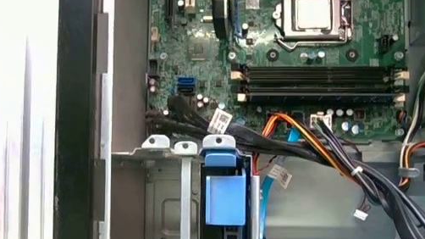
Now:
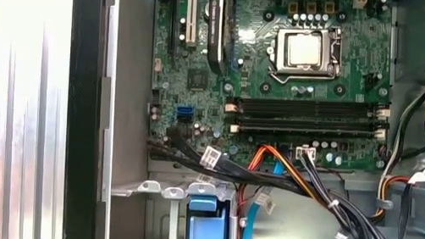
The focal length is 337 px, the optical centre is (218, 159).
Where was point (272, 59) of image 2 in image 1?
[278, 24]
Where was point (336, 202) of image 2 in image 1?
[360, 168]
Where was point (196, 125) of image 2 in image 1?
[199, 97]
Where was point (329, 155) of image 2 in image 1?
[345, 124]
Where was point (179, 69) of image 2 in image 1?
[177, 39]
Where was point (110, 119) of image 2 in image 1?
[108, 63]
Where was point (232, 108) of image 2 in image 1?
[238, 76]
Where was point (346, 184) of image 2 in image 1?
[363, 156]
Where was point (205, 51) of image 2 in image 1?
[206, 17]
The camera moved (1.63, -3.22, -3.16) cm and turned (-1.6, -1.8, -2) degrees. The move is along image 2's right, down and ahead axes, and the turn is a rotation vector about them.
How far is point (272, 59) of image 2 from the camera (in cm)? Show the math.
In image 1: (278, 24)
Lens distortion: small
With the camera's turn undone = (278, 24) rotated by (1.6, 1.8, 2) degrees = (295, 14)
Parallax in y = 14 - 59 = -45 px
Pixels from centre = 14 - 159 = -145 px
Depth = (focal length * move down - pixels from centre * move ahead) / parallax = (337 * (-3.22) - (-145) * (-3.16)) / (-45) = (-1085.14 - 458.2) / (-45) = -1543.34 / (-45) = 34.3 cm
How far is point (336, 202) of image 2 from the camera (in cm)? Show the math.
In image 1: (360, 168)
Lens distortion: small
With the camera's turn undone = (360, 168) rotated by (1.6, 1.8, 2) degrees = (372, 164)
Parallax in y = 164 - 202 = -38 px
Pixels from centre = 164 - 159 = 5 px
Depth = (focal length * move down - pixels from centre * move ahead) / parallax = (337 * (-3.22) - 5 * (-3.16)) / (-38) = (-1085.14 - (-15.8)) / (-38) = -1069.34 / (-38) = 28.1 cm
